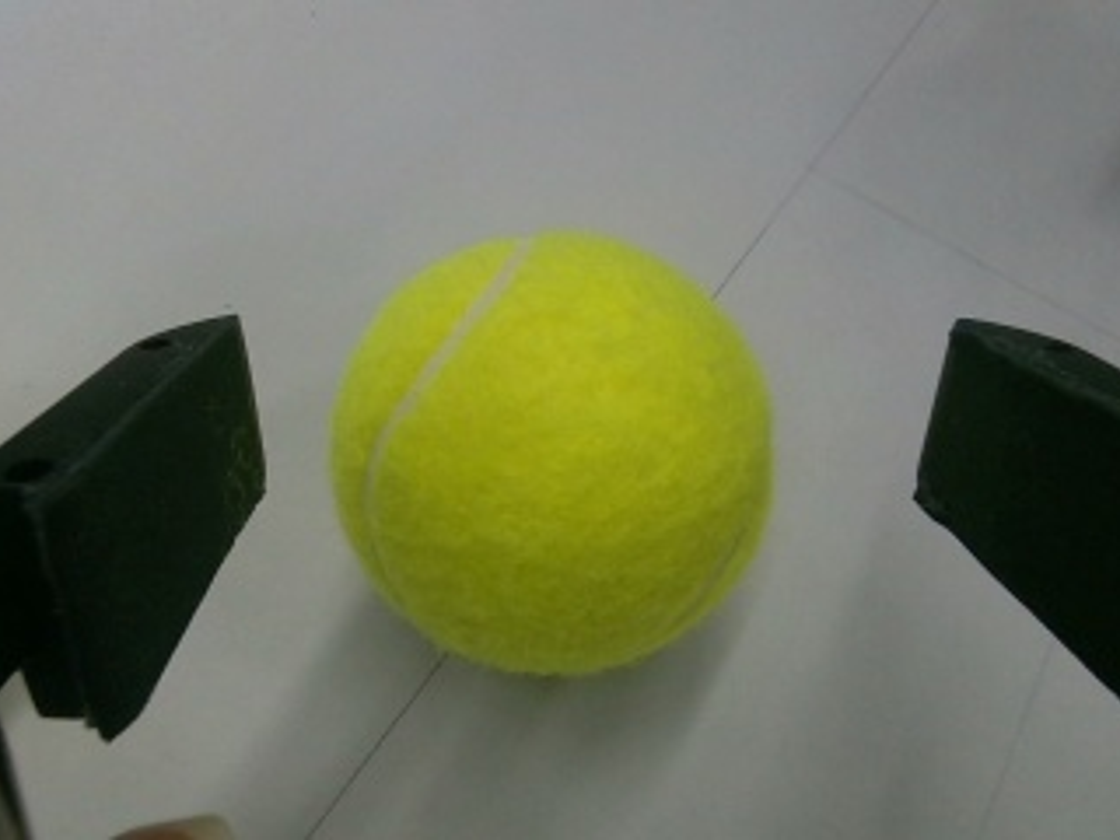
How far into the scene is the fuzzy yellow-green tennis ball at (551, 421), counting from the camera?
8.6 centimetres, roughly.

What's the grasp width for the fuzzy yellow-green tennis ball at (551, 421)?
Maybe 5.7 centimetres.

